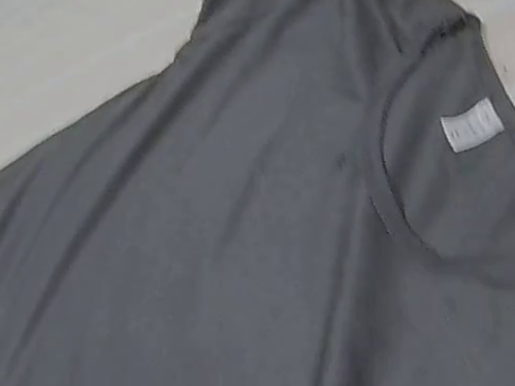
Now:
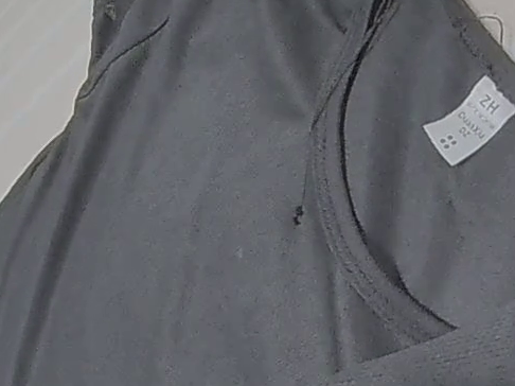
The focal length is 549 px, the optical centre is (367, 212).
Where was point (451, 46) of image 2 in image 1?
[471, 77]
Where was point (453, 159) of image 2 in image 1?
[456, 147]
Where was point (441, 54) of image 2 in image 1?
[463, 81]
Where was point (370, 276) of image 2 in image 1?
[385, 204]
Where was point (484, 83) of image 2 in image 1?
[486, 103]
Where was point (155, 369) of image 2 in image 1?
[205, 248]
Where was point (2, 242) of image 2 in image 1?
[79, 143]
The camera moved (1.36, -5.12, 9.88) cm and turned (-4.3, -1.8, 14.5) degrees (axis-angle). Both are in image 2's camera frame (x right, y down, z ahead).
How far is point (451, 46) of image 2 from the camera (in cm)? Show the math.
In image 1: (471, 77)
Lens distortion: small
Without the rotation = (471, 77) rotated by (4.3, 1.8, -14.5) degrees = (448, 7)
Shift in y = 7 - 46 = -39 px
Pixels from centre = 7 - 212 = -205 px
Depth = (focal length · move down - pixels from centre · move ahead) / shift = (549 · (-5.12) - (-205) · 9.88) / (-39) = (-2810.88 - (-2025.4)) / (-39) = -785.48 / (-39) = 20.1 cm
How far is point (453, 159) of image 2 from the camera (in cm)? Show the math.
In image 1: (456, 147)
Lens distortion: small
Without the rotation = (456, 147) rotated by (4.3, 1.8, -14.5) degrees = (450, 82)
Shift in y = 82 - 159 = -77 px
Pixels from centre = 82 - 212 = -130 px
Depth = (focal length · move down - pixels from centre · move ahead) / shift = (549 · (-5.12) - (-130) · 9.88) / (-77) = (-2810.88 - (-1284.4)) / (-77) = -1526.48 / (-77) = 19.8 cm
